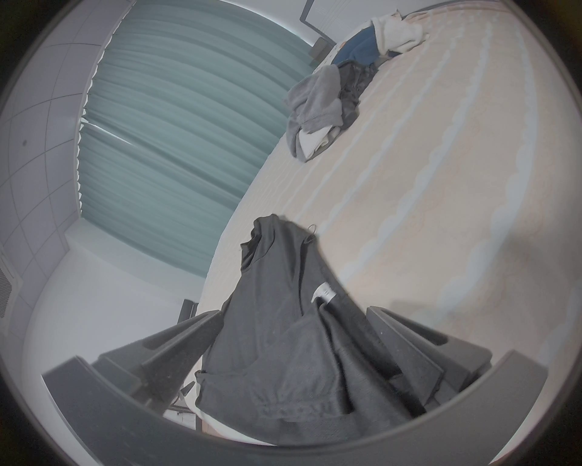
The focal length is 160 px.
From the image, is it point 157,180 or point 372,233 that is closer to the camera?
point 372,233

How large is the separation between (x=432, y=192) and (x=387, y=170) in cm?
6.4

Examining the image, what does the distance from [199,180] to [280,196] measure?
4.835 ft

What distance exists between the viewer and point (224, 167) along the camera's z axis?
144.2cm

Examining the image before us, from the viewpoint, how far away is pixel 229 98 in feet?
3.462

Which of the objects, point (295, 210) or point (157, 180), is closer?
point (295, 210)

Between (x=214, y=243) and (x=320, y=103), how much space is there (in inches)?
84.47

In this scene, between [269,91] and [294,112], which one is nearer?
[294,112]

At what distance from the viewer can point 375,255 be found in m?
0.131

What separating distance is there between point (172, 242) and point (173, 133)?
4.670ft

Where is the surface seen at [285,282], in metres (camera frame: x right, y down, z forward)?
(-0.006, 0.070, 0.215)

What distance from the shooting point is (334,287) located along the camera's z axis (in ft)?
0.489

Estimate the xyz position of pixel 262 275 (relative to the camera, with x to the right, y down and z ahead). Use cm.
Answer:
(-5.3, 8.1, 29.3)

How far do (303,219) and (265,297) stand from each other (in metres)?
0.143

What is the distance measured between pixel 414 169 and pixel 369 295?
0.128 m

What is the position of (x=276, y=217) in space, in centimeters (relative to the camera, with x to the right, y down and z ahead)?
(-2.8, -2.9, 30.6)

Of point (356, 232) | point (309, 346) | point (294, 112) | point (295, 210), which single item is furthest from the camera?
point (294, 112)

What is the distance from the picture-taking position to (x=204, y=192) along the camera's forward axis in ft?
5.159

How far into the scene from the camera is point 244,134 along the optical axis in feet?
4.222

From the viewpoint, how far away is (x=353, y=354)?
0.093 meters

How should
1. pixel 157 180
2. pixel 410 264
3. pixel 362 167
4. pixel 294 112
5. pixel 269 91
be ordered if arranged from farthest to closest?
pixel 157 180
pixel 269 91
pixel 294 112
pixel 362 167
pixel 410 264

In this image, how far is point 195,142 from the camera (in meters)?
1.228

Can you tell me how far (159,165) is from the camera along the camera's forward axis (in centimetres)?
127.3
